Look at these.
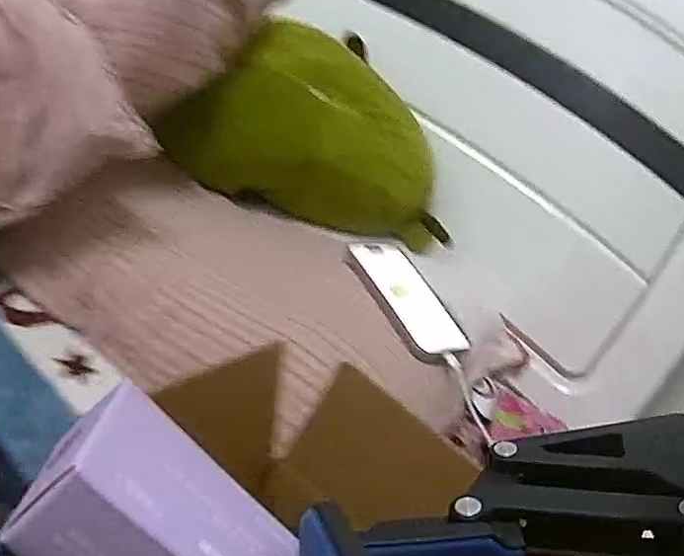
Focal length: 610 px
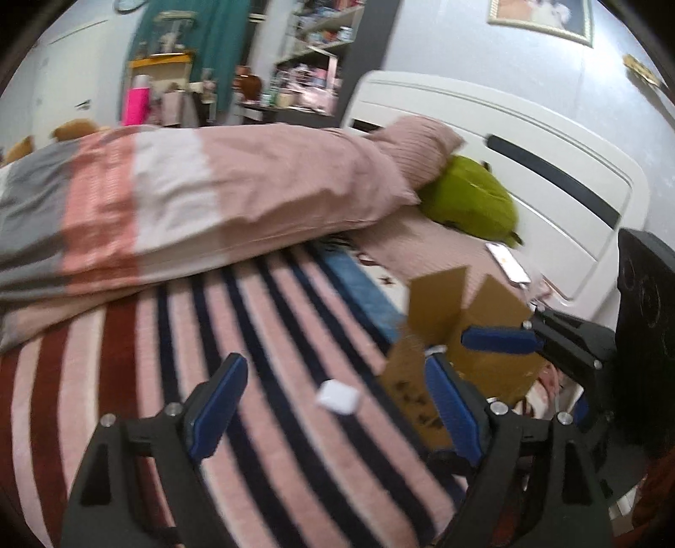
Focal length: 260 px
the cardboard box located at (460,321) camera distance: 14.8 inches
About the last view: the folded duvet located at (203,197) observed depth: 15.8 inches
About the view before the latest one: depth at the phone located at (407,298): 22.9 inches
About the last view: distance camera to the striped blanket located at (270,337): 15.2 inches
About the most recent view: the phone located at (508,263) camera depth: 21.0 inches
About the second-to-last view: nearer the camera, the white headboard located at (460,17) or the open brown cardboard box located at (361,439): the open brown cardboard box
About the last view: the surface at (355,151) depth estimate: 21.1 inches
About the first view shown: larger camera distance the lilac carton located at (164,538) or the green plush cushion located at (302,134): the green plush cushion
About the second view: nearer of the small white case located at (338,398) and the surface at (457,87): the small white case located at (338,398)
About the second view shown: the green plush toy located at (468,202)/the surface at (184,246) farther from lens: the green plush toy located at (468,202)
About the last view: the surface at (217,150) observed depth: 17.8 inches
